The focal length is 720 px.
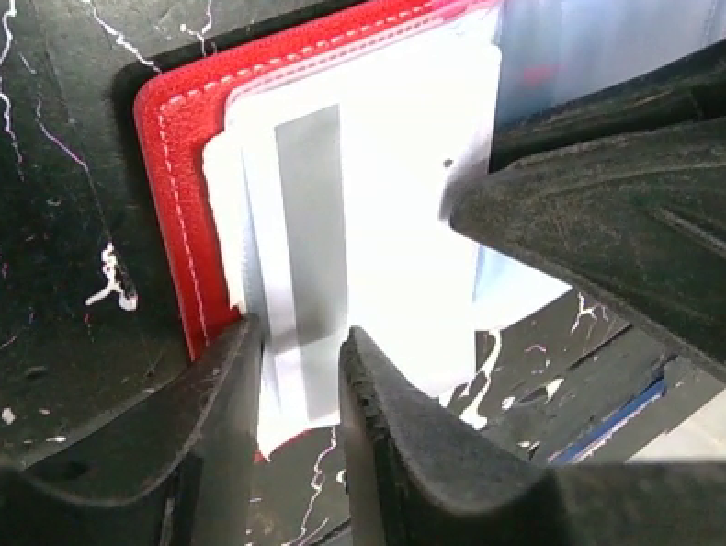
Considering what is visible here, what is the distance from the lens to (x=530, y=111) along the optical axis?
156 mm

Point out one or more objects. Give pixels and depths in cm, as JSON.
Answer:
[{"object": "pale blue credit card", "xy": [612, 2], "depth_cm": 15.1}, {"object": "red card holder", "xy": [171, 168], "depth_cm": 11.4}, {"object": "white credit card", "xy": [337, 204], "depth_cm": 13.6}]

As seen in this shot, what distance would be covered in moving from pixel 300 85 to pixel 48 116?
40 millimetres

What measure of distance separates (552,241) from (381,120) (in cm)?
4.3

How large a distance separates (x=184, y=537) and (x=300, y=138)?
7.4 centimetres

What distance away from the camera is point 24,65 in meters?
0.094

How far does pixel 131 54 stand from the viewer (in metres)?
0.103

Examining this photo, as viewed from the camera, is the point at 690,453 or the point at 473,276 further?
the point at 690,453

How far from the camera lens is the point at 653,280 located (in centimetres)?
14.5

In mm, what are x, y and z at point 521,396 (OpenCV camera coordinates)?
(56, 44, 264)

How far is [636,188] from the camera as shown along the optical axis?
0.435 feet

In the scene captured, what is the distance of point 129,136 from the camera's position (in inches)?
4.34

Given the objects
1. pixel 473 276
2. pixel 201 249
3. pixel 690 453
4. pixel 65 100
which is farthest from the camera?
pixel 690 453

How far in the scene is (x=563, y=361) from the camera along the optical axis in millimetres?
271

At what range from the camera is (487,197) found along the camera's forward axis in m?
0.142

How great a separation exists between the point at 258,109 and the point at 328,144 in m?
0.017

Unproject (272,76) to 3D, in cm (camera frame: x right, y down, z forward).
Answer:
(-1.5, -3.2, 11.6)

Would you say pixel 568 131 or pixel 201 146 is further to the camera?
pixel 568 131
